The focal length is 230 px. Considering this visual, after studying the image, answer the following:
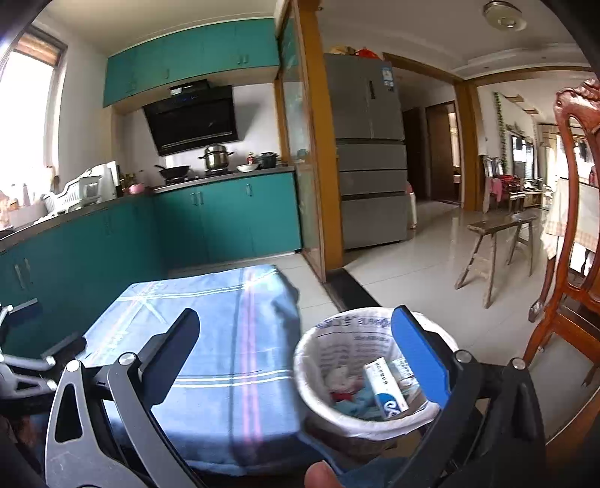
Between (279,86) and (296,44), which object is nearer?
(296,44)

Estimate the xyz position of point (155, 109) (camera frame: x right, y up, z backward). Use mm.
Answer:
(-1328, 1262, -1603)

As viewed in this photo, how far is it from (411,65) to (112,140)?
3.97 m

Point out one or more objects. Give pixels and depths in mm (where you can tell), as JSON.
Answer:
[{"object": "white printed bag", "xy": [339, 330], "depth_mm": 448}, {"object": "grey fridge", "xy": [369, 150], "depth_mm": 1822}, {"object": "wooden chair", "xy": [570, 231]}, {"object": "wooden bench", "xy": [495, 240], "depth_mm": 921}, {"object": "bin", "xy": [369, 424], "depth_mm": 209}, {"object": "small packet", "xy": [405, 370]}]

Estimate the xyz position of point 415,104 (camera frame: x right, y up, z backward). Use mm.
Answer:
(2554, 2989, -3846)

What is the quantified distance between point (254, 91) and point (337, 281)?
2.13m

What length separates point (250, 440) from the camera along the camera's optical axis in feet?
0.66

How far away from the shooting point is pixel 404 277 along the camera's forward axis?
1507 millimetres

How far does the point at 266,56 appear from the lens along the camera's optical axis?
162.5cm

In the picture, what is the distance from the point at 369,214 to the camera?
1993 mm

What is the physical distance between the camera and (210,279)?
2.130 ft

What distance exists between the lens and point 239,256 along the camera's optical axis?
2046 millimetres

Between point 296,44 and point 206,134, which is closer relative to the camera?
point 296,44

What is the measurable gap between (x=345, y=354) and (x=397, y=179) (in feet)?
6.26

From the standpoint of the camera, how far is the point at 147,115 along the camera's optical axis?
1.61 metres

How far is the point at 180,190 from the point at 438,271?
218.3cm

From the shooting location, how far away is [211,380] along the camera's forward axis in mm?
294
